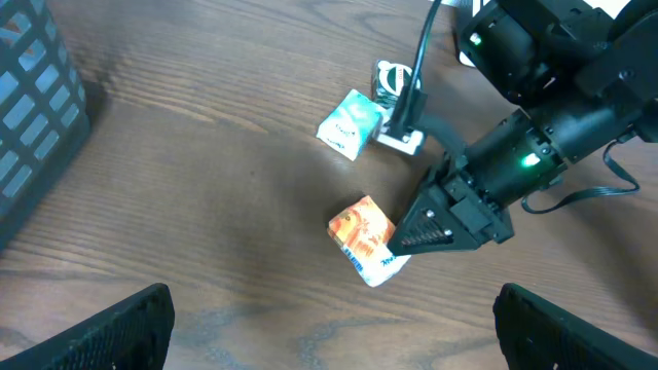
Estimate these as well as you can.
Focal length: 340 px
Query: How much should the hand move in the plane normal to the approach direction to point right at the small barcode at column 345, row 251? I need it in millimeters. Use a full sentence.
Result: In the end effector's frame, pointing the fingers straight at the small barcode at column 345, row 251 calls for a shift of 14 mm right and 125 mm down.
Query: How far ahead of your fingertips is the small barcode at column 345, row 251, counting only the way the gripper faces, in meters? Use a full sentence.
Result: The forward distance from the fingertips along the approach axis to the small barcode at column 345, row 251 is 0.189 m.
